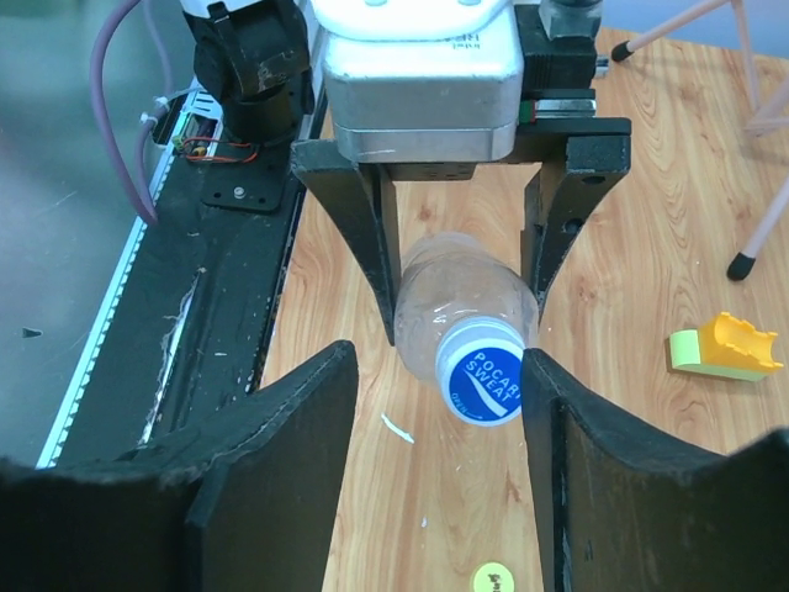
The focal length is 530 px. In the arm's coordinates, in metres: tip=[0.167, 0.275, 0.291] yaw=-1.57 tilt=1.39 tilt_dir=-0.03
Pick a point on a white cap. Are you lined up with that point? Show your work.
White cap: at (483, 345)
Where the gripper would land if lowered vertically: (430, 375)
Error right in the image ≈ 0.015 m
Error up in the image ≈ 0.007 m
Image right, in the arm's axes = (cos(yaw), sin(yaw)) = (cos(-1.57), sin(-1.57)) = (0.001, -1.000)
Image up, in the arm's axes = (-sin(yaw), cos(yaw)) = (1.000, 0.001)
Move = error right × image right + error up × image up = 0.015 × (0.001, -1.000) + 0.007 × (1.000, 0.001) = (0.007, -0.015) m
New position = tip + move = (0.167, 0.275) + (0.007, -0.015) = (0.174, 0.260) m
Length of the move = √(0.007² + (-0.015)²) = 0.017 m
Lined up (within 0.02 m)? 0.017 < 0.02, so yes
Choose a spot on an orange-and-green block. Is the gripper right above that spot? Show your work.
Orange-and-green block: at (723, 350)
Where the gripper would land if lowered vertically: (430, 375)
Error right in the image ≈ 0.261 m
Error up in the image ≈ 0.112 m
Image right, in the arm's axes = (cos(yaw), sin(yaw)) = (cos(-1.57), sin(-1.57)) = (0.001, -1.000)
Image up, in the arm's axes = (-sin(yaw), cos(yaw)) = (1.000, 0.001)
Move = error right × image right + error up × image up = 0.261 × (0.001, -1.000) + 0.112 × (1.000, 0.001) = (0.112, -0.261) m
New position = tip + move = (0.167, 0.275) + (0.112, -0.261) = (0.279, 0.014) m
Length of the move = √(0.112² + (-0.261)²) = 0.284 m
Lined up (within 0.02 m)? 0.284 ≥ 0.02, so no
